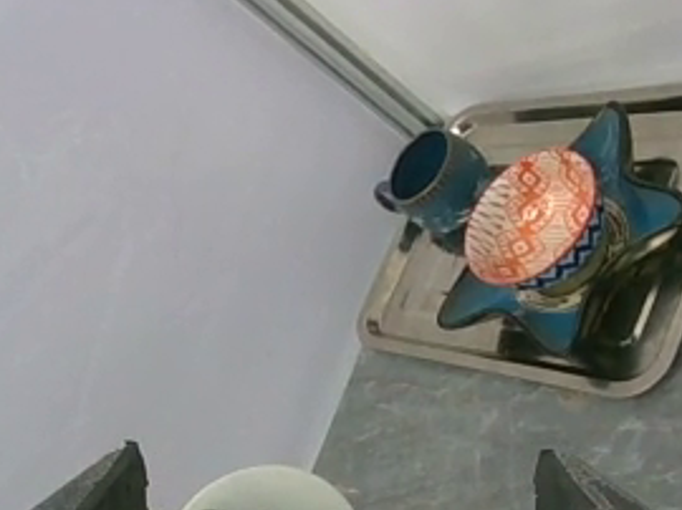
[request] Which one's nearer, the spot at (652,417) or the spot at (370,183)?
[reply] The spot at (652,417)
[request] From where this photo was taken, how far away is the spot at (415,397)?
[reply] Approximately 0.837 metres
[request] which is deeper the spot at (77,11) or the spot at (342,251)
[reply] The spot at (342,251)
